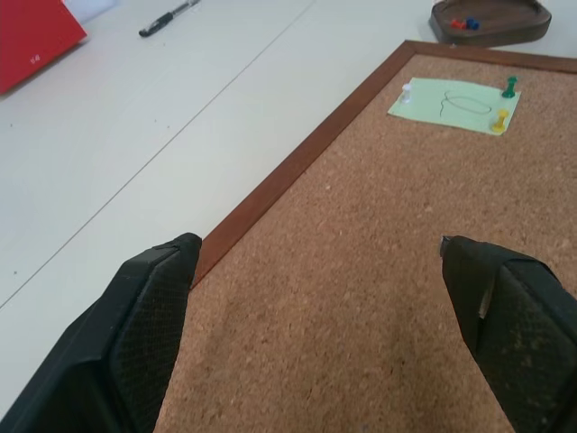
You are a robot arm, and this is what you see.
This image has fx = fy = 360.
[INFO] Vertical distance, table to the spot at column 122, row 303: 10.2cm
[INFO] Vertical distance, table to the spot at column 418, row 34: 0.0cm
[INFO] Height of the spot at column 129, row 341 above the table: 9.9cm
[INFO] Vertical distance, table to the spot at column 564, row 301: 8.9cm
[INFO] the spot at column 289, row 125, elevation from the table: 0.0cm
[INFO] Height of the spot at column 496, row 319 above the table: 7.7cm
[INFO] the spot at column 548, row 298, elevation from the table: 8.9cm
